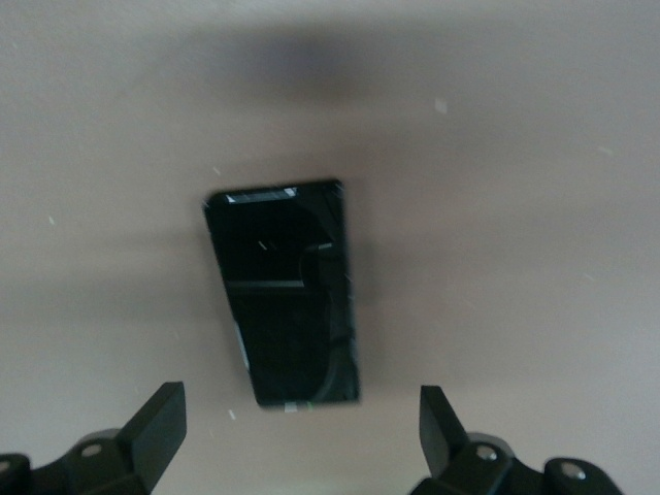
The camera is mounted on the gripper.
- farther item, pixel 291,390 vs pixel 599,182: pixel 291,390
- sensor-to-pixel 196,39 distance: 0.17 m
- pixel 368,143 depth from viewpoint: 0.20 m
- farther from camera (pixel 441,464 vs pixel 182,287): pixel 182,287
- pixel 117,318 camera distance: 0.24 m
